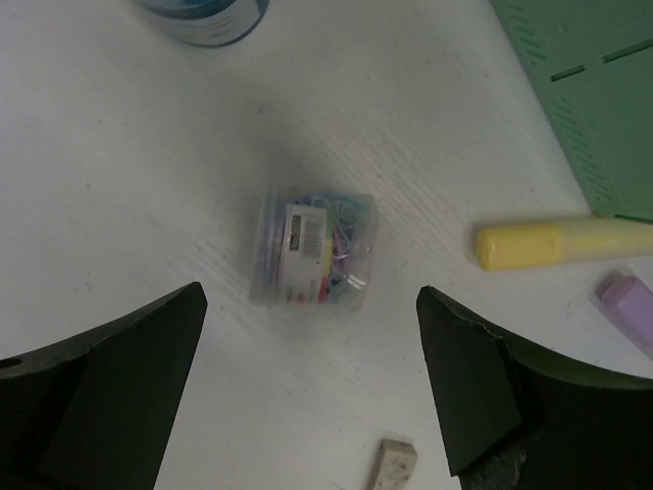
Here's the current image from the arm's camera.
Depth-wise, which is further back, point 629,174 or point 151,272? point 151,272
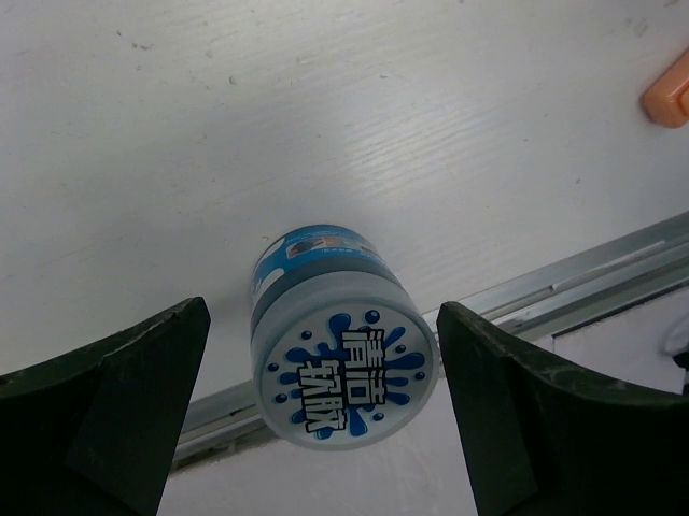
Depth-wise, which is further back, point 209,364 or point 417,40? point 209,364
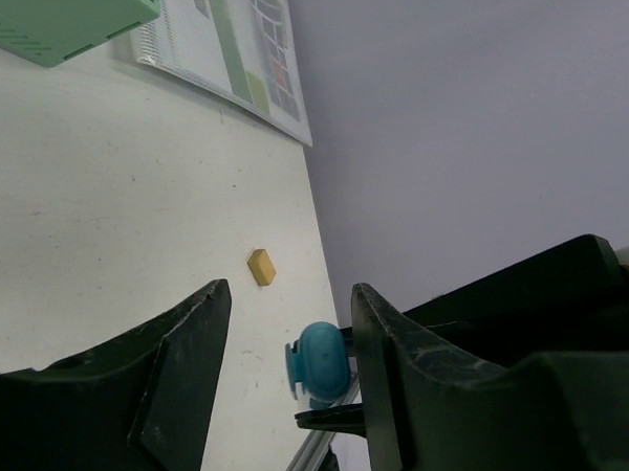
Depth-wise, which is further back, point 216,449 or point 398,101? point 398,101
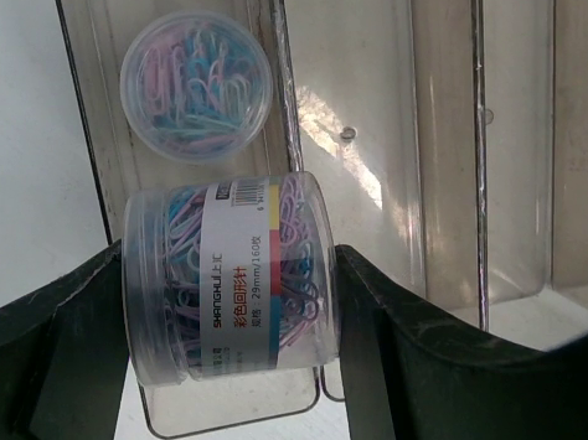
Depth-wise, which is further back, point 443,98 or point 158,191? point 443,98
